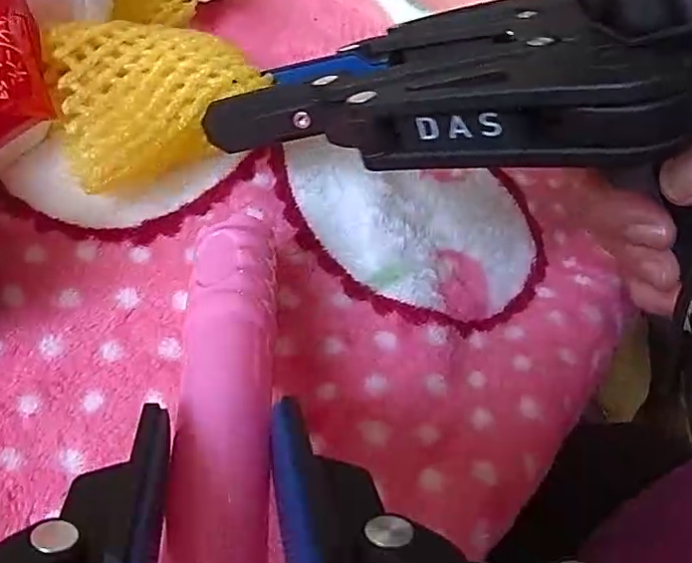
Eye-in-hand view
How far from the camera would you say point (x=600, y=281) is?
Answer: 25.9 cm.
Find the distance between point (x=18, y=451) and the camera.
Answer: It's roughly 13.7 cm from the lens.
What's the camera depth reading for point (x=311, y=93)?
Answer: Roughly 18.2 cm from the viewpoint.
